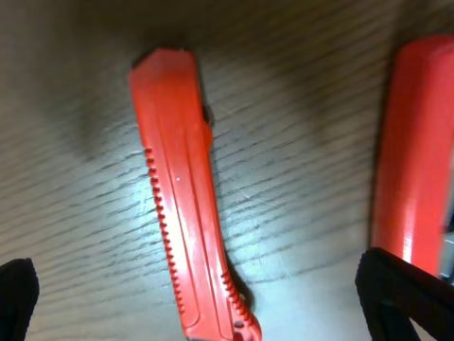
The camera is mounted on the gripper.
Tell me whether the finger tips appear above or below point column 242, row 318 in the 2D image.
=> above
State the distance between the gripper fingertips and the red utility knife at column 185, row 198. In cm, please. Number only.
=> 3.3
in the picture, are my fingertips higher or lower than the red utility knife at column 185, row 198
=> lower
